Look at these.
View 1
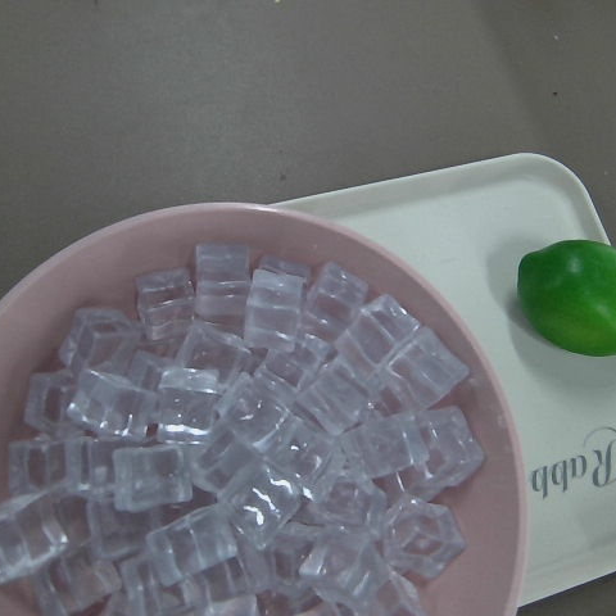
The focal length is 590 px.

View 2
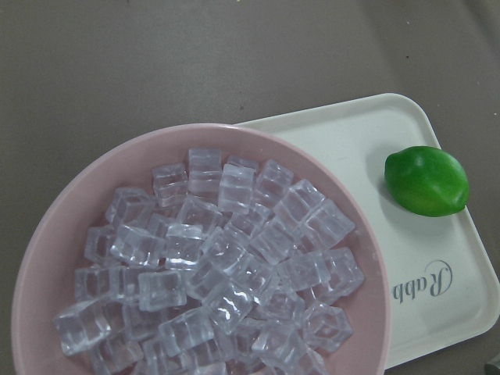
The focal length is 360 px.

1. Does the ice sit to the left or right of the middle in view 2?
right
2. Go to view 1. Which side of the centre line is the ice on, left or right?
right
